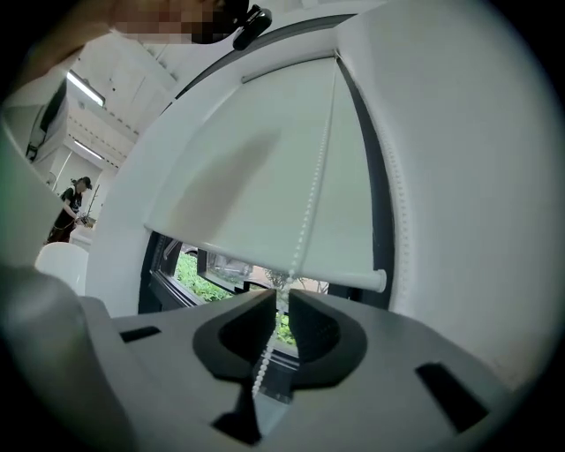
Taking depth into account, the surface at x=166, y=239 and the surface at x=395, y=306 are 72.9 centimeters apart.
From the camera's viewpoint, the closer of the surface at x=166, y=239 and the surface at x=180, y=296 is the surface at x=180, y=296.
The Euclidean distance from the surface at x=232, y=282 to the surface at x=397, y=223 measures 61.9 centimeters.
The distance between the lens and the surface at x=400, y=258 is 13.1 centimeters.
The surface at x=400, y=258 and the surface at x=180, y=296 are 56.3 centimeters apart.
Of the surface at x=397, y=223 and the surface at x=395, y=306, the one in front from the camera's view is the surface at x=395, y=306.
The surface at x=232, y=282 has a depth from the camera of 55.4 centimeters.
